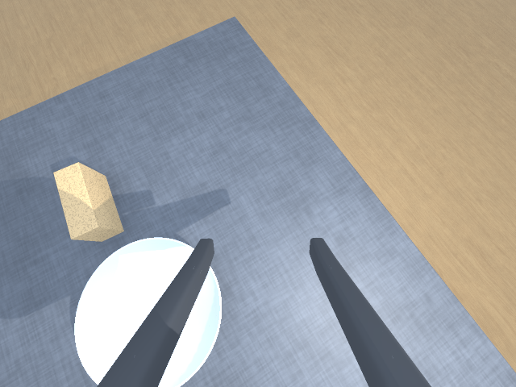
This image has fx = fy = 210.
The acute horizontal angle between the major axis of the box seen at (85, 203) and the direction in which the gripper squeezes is 64 degrees.
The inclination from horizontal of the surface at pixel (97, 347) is 52 degrees.
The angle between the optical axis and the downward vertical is 16 degrees.
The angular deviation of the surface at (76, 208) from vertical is 90 degrees.
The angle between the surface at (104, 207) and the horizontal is 90 degrees.
